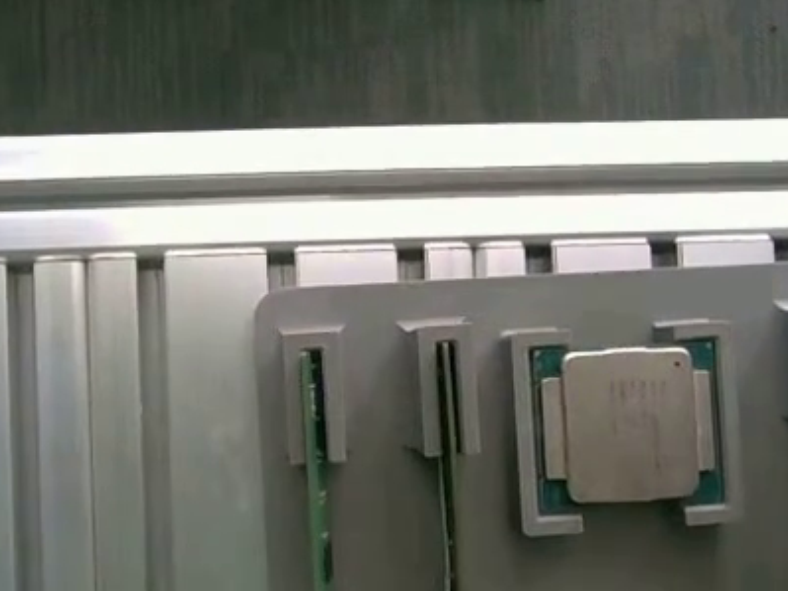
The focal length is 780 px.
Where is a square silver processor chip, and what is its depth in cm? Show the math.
Pixel: (627, 396)
Opposite edges: (627, 348), (634, 500)
Size in pixels = sqrt((634 - 627)^2 + (500 - 348)^2) = 152 px
Real size ≈ 4.3 cm
Depth = focal length * real size / size in pixels = 780 * 4.3 / 152 = 22.1 cm
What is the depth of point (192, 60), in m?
1.09
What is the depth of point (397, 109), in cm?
109.9
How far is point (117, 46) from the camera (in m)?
1.08
